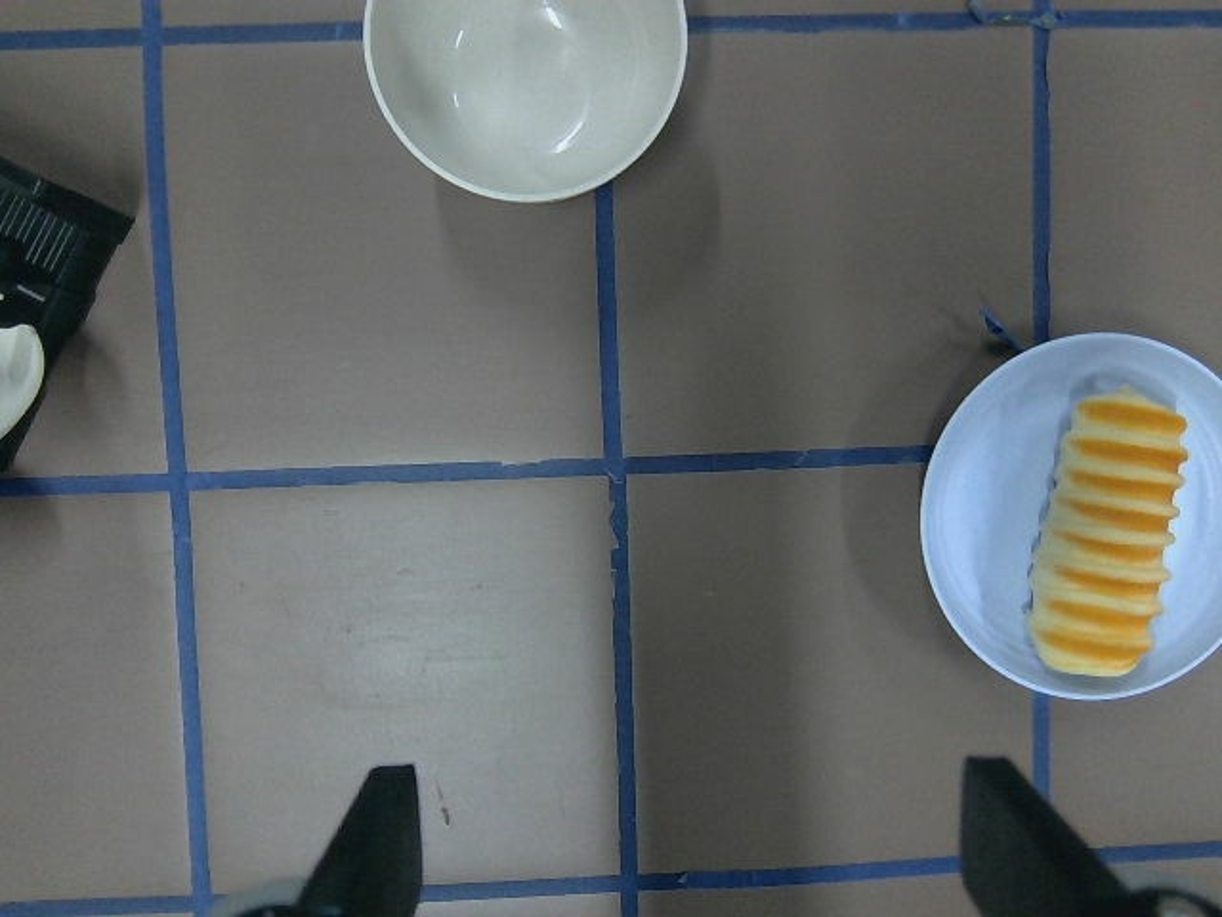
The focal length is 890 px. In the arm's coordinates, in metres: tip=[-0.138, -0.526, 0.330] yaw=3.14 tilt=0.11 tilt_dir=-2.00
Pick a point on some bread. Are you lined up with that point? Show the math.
Bread: pixel (1100, 574)
Where the gripper would land: (616, 558)
Error right in the image ≈ 0.249 m
Error up in the image ≈ -0.009 m
Image right, in the arm's axes = (cos(yaw), sin(yaw)) = (cos(3.14), sin(3.14)) = (-1.000, 0.002)
Image up, in the arm's axes = (-sin(yaw), cos(yaw)) = (-0.002, -1.000)
Move = error right * image right + error up * image up = 0.249 * (-1.000, 0.002) + (-0.009) * (-0.002, -1.000) = (-0.249, 0.009) m
Goal = tip + move = (-0.138, -0.526) + (-0.249, 0.009) = (-0.387, -0.517) m
Distance to move = sqrt((-0.249)^2 + 0.009^2) = 0.249 m
Lined up (within 0.02 m)? 0.249 >= 0.02, so no
